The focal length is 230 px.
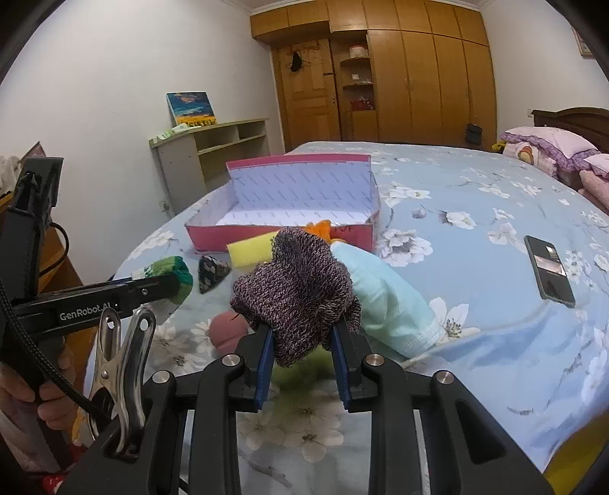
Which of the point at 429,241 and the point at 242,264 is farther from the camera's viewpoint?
the point at 429,241

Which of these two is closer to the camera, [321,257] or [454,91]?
[321,257]

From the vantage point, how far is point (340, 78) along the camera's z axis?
2.571m

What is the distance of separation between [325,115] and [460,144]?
190.4cm

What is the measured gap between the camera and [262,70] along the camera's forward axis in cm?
246.3

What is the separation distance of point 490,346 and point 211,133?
206.9 cm

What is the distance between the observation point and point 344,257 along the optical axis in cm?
21.6

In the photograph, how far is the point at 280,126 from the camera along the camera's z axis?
321.2cm

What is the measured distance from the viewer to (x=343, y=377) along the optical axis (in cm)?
7.3

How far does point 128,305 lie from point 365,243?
248 millimetres

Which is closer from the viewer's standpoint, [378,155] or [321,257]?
[321,257]

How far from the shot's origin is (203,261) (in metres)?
0.270

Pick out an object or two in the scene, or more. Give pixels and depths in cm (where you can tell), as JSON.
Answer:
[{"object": "black phone", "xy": [548, 270]}, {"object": "light blue mask", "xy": [385, 301], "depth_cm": 18.7}, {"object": "brown-purple knitted sock", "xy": [297, 289], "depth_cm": 11.6}]

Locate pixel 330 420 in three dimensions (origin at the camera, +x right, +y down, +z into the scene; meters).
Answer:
(0.018, 0.121, 0.141)

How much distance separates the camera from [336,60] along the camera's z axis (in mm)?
2412

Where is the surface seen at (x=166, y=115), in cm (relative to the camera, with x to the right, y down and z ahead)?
(-103.4, -104.2, 128.7)

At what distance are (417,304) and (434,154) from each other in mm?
1040

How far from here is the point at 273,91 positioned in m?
2.827
